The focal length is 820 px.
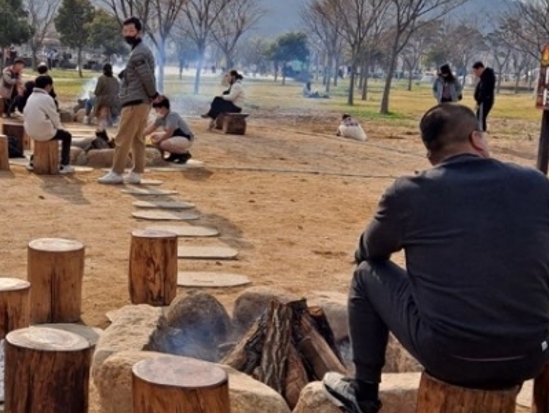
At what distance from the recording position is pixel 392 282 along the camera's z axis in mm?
3308

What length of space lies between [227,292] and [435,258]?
2.97 metres

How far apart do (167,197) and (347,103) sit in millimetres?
29808

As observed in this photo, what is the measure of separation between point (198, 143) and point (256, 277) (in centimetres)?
1002

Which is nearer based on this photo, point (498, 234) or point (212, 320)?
point (498, 234)

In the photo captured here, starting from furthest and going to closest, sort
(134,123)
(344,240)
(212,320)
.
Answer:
1. (134,123)
2. (344,240)
3. (212,320)

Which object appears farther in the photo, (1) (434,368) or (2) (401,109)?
(2) (401,109)

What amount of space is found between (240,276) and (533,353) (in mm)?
3442

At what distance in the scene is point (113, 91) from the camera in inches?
633

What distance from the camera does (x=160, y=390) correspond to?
292 centimetres

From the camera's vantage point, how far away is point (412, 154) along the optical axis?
1756 cm

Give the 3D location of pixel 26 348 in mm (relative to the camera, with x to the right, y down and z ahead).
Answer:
(-1014, 583, 3240)

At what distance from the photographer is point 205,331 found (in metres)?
4.53

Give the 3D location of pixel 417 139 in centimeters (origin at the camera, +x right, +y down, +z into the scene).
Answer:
(339, -158, 2053)

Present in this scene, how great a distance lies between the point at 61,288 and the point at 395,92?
55150mm

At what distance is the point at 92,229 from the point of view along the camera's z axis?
309 inches

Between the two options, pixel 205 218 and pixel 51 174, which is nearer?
pixel 205 218

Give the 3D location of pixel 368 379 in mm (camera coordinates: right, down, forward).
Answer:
(395, 743, 3548)

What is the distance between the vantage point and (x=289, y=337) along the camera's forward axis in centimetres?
424

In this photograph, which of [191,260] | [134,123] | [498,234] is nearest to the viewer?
[498,234]

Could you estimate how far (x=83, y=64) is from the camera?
6094 centimetres

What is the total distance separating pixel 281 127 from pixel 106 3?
415 inches

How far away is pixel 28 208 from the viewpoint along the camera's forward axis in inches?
338
